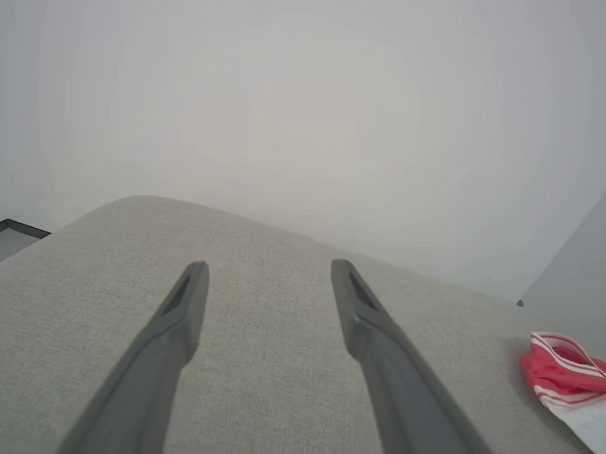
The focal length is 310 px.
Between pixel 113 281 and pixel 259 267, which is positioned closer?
pixel 113 281

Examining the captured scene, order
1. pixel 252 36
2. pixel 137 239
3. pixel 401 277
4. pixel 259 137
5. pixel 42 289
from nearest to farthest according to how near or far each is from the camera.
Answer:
pixel 42 289, pixel 137 239, pixel 401 277, pixel 252 36, pixel 259 137

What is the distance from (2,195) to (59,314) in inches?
33.29

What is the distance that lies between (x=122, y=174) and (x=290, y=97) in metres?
0.449

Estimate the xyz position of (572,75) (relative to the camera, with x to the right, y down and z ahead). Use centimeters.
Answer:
(49.2, -27.7, 59.3)

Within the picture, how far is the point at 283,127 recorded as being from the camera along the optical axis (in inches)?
25.98

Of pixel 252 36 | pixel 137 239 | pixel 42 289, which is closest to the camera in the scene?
pixel 42 289

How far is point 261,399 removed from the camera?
0.224 m

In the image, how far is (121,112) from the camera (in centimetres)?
66.7

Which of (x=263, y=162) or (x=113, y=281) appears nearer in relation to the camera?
(x=113, y=281)

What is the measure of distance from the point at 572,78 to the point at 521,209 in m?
0.258

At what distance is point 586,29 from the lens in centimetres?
56.3

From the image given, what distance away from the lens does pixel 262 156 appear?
0.689 m

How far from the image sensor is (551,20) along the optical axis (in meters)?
0.561

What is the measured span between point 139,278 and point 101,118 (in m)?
0.568

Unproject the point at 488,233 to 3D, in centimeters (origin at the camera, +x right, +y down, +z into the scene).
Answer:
(41.7, 1.6, 72.6)

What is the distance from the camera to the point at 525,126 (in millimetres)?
632

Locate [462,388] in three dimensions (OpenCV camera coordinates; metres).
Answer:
(0.150, 0.153, 0.292)

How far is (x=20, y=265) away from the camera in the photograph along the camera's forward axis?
0.282 metres

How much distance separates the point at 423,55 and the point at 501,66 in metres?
0.144

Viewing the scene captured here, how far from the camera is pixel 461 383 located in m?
0.299

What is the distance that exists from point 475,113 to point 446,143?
0.072 m
